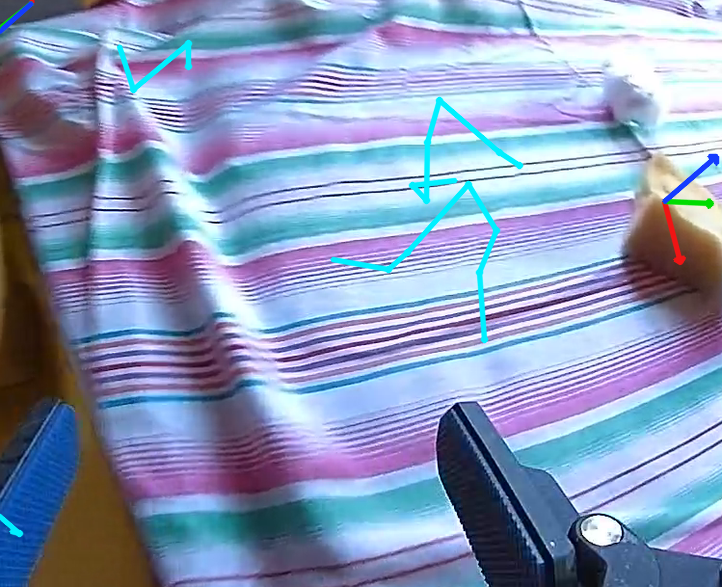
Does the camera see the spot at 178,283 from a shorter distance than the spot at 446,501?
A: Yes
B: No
B: No
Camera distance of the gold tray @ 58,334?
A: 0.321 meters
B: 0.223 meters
B: 0.223 meters
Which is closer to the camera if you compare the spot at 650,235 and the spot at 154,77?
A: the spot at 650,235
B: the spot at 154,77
A: the spot at 650,235
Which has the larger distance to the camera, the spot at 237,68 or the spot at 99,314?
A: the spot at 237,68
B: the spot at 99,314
A: the spot at 237,68
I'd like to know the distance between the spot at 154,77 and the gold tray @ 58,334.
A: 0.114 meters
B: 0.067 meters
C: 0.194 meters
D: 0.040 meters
C: 0.194 meters
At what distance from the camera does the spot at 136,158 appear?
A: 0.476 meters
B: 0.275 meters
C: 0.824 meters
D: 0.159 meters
B: 0.275 meters
